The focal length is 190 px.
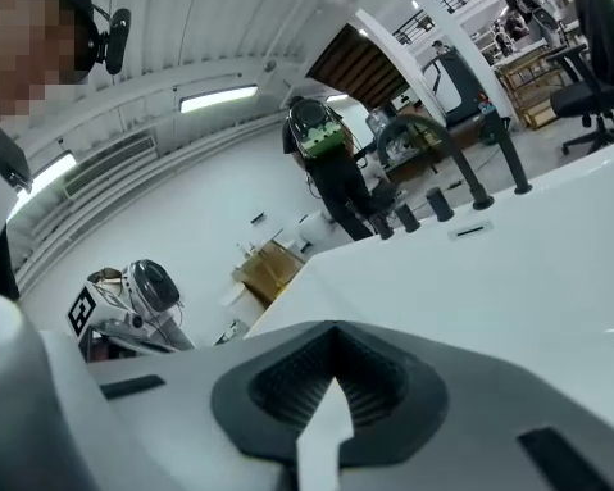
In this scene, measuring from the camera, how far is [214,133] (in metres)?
2.730

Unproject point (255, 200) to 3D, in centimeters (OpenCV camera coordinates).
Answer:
(-90.0, -76.6, 328.3)

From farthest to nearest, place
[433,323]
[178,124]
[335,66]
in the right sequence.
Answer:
[335,66] > [178,124] > [433,323]

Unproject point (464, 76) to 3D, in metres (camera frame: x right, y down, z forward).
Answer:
(2.019, -2.219, 1.467)

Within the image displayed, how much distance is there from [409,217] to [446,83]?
294.9 centimetres

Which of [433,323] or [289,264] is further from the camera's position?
[289,264]

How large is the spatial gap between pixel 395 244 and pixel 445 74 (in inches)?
118.39

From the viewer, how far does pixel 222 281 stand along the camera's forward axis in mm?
2812

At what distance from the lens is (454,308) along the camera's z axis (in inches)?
18.39

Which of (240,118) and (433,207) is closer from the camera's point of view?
(433,207)

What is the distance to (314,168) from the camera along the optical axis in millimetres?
1406

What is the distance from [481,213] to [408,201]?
1924 millimetres

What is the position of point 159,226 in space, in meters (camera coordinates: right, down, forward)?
(-2.140, -0.235, 2.498)

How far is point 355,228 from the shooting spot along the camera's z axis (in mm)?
1522

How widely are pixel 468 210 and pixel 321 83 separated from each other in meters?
4.379

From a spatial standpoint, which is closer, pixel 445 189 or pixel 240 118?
pixel 445 189

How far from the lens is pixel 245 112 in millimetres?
2964

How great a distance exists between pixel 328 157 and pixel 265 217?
2176 mm

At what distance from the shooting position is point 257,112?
3.172m

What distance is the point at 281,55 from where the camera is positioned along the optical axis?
2146 mm

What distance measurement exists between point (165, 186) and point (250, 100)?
1.946m

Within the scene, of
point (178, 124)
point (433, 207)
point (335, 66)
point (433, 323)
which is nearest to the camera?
point (433, 207)

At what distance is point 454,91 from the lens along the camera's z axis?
1700mm
